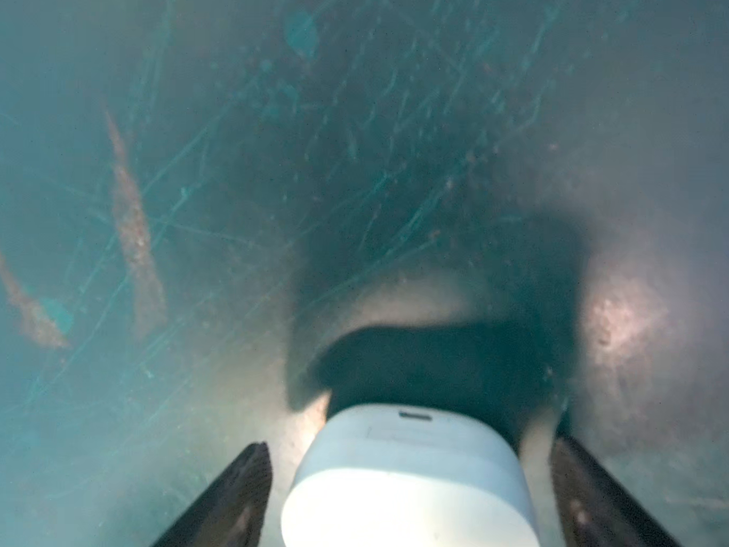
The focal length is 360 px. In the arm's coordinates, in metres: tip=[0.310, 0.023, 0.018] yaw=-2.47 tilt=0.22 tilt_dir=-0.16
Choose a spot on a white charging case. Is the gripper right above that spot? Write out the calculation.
White charging case: pixel (409, 504)
Where the gripper would land: (397, 457)
Error right in the image ≈ 0.005 m
Error up in the image ≈ 0.006 m (measured parallel to the ground, though from here the point appears below the landing spot)
Image right, in the arm's axes = (cos(yaw), sin(yaw)) = (cos(-2.47), sin(-2.47)) = (-0.783, -0.622)
Image up, in the arm's axes = (-sin(yaw), cos(yaw)) = (0.622, -0.783)
Move = error right × image right + error up × image up = 0.005 × (-0.783, -0.622) + 0.006 × (0.622, -0.783) = (0.000, -0.008) m
Goal = tip + move = (0.310, 0.023) + (0.000, -0.008) = (0.310, 0.015) m
Distance to move = √(0.000² + (-0.008)²) = 0.008 m
Lined up (within 0.02 m)? 0.008 < 0.02, so yes
